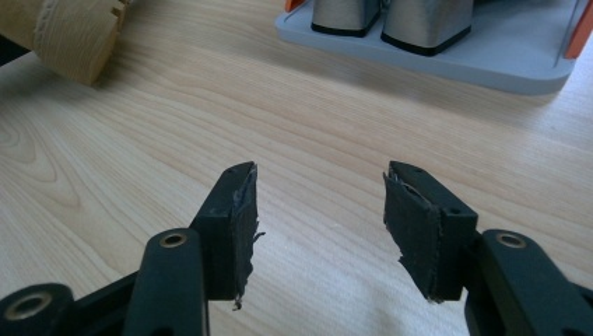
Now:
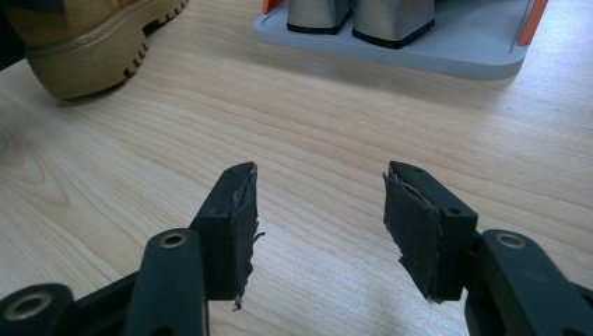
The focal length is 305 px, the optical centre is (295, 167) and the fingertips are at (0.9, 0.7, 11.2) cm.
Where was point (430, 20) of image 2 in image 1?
[466, 26]
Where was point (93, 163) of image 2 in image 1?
[106, 163]
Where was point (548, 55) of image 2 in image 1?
out of view
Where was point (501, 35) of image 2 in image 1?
[545, 47]
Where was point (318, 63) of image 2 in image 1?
[343, 68]
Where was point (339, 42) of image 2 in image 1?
[366, 46]
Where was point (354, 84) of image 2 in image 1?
[382, 92]
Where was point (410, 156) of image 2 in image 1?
[444, 175]
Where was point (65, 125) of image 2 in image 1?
[78, 120]
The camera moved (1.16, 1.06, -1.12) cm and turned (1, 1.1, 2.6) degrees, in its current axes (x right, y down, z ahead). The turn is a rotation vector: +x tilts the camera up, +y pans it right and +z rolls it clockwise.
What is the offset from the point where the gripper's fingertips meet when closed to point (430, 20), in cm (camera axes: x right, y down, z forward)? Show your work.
Same point in image 1: (466, 26)
Lens distortion: small
Without the rotation = (466, 26) rotated by (-1, -1.1, -2.6) degrees = (451, 26)
Parallax in x = 451 − 430 = 21 px
Pixels from centre = 451 − 295 = 156 px
Depth = (focal length × move right − pixels from centre × move ahead) ÷ parallax = (305 × 1.16 − 156 × (-1.12)) ÷ 21 = (353.8 − (-174.72)) ÷ 21 = 528.52 ÷ 21 = 25.2 cm
Right of the camera ≈ 11.2 cm
Down from the camera ≈ -12.3 cm
From the fingertips = (right, down, depth) − fingertips = (11.2, -12.3, 25.2) − (0.9, 0.7, 11.2) = (10.3, -13.0, 14.0) cm
Would the fingertips close on that exact spot? no
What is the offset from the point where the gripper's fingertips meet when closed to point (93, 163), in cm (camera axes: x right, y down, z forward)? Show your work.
Same point in image 1: (106, 163)
Lens distortion: small
Without the rotation = (106, 163) rotated by (-1, -1.1, -2.6) degrees = (98, 177)
Parallax in y = 177 − 163 = 14 px
Pixels from centre = 177 − 167 = 10 px
Depth = (focal length × move down − pixels from centre × move ahead) ÷ parallax = (305 × 1.06 − 10 × (-1.12)) ÷ 14 = (323.3 − (-11.2)) ÷ 14 = 334.5 ÷ 14 = 23.9 cm
Right of the camera ≈ -16.0 cm
Down from the camera ≈ -0.3 cm
From the fingertips = (right, down, depth) − fingertips = (-16.0, -0.3, 23.9) − (0.9, 0.7, 11.2) = (-16.9, -1.0, 12.7) cm
Would the fingertips close on that exact spot? no
